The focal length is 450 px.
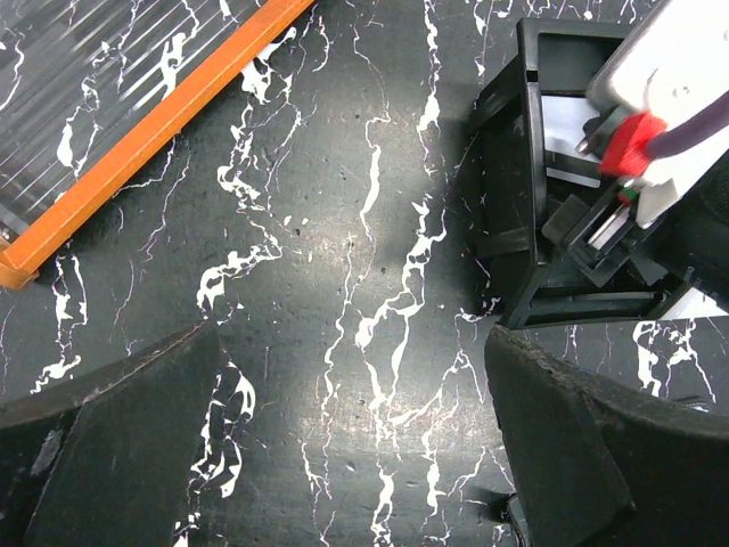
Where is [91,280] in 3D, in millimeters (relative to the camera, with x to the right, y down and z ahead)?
(-168, 3, 281)

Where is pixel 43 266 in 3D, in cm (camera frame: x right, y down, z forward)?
(-19.6, -0.7, 27.7)

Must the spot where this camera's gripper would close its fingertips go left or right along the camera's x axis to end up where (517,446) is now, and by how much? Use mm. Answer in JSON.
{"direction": "right", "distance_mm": 45}

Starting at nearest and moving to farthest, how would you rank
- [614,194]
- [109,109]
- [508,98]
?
[614,194], [508,98], [109,109]

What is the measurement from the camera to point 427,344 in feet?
1.025

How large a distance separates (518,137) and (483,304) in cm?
11.8

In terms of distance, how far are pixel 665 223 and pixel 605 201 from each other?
36 mm

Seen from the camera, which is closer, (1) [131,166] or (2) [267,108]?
(1) [131,166]

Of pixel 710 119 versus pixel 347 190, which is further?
pixel 347 190

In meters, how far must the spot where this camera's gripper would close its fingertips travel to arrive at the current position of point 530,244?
0.142

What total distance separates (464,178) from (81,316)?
272 millimetres

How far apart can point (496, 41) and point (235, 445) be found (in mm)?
341

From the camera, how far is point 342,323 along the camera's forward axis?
0.997 feet

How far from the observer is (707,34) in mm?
136

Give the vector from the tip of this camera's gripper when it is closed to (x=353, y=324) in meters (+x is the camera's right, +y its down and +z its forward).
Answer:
(0.000, 0.014, 0.156)

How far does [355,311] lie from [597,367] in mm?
188

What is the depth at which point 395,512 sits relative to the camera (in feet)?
0.999

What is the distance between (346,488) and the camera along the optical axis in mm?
300

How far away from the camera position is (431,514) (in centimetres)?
30.8

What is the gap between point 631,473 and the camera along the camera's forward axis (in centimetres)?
7.0

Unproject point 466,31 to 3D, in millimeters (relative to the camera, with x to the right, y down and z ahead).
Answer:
(81, -181, 326)

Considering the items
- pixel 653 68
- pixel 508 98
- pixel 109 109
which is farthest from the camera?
pixel 109 109

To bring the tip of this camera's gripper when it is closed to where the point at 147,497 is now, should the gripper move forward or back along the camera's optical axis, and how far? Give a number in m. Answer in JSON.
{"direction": "back", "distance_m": 0.050}

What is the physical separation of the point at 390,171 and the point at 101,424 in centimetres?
26.2

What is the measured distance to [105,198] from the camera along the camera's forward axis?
263mm

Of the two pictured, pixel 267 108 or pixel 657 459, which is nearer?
pixel 657 459

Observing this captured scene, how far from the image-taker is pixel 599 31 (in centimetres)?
25.5
